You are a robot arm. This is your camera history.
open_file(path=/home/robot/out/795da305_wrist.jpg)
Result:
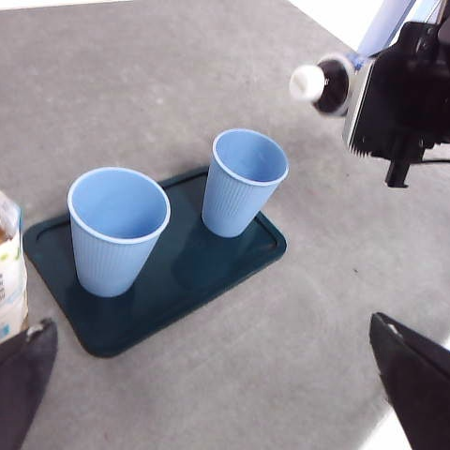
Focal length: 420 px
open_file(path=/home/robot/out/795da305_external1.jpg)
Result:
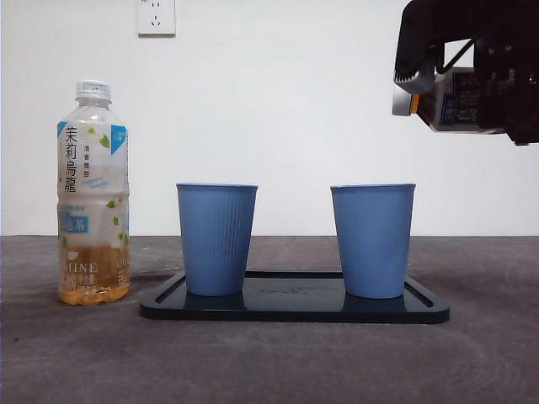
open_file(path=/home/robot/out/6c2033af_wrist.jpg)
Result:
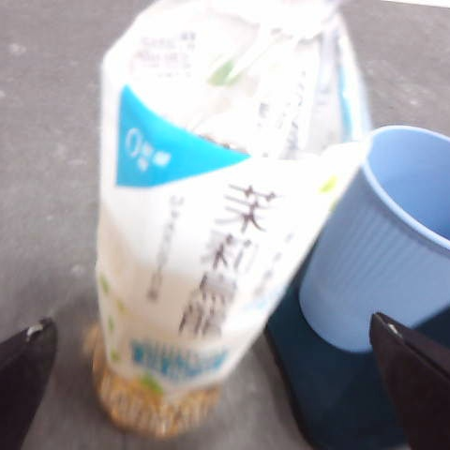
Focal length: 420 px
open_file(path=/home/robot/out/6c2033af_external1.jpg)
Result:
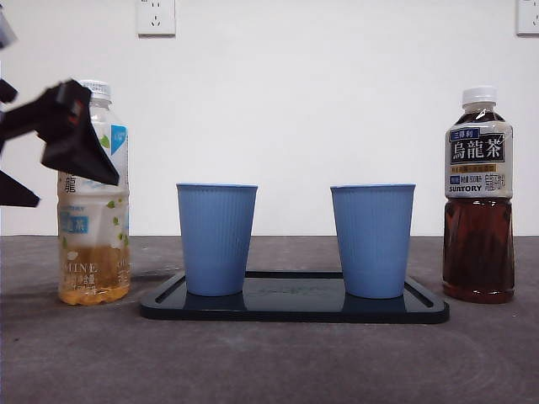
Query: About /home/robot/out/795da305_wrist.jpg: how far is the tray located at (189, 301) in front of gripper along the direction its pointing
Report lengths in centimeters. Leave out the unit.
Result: 27.9
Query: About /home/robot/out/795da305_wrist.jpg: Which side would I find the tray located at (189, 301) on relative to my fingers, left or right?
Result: left
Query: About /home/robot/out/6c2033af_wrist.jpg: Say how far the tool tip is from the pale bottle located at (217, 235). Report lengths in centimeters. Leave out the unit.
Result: 4.0
